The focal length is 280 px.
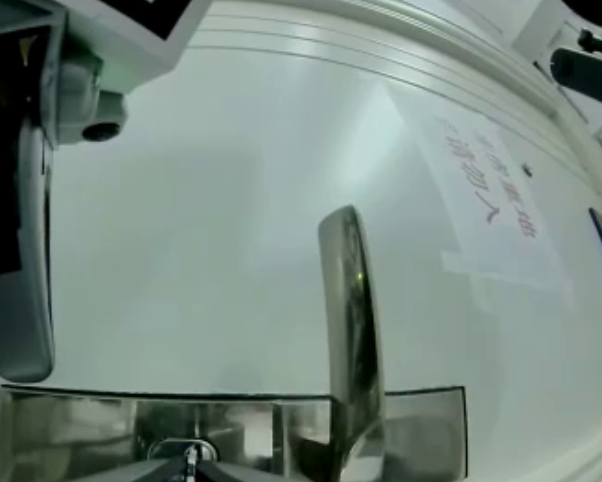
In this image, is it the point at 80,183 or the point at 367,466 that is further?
the point at 80,183

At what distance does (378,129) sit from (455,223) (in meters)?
0.129

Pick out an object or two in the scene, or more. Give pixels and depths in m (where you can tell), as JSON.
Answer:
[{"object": "lever handle", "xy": [350, 328], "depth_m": 0.124}, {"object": "keyhole", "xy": [183, 451]}, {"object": "steel lock plate", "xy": [61, 431], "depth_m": 0.091}]

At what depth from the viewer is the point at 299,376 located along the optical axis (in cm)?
16.8

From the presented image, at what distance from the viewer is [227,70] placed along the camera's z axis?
0.319 meters

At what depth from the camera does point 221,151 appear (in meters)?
0.244

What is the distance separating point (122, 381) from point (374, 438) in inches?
5.64

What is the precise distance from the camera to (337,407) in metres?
0.112

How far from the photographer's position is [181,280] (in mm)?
174

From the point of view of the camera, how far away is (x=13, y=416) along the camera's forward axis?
82 millimetres

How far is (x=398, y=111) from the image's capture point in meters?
0.372

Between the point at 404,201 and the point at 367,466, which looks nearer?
the point at 367,466

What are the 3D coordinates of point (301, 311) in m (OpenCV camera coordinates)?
(0.001, 0.048, 0.191)

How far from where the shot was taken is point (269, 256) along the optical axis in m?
0.205

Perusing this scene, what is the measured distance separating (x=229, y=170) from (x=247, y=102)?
105 mm

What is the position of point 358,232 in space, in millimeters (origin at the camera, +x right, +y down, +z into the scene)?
(27, -4, 143)

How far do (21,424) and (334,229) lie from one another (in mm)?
216

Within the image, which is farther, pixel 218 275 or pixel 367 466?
pixel 218 275
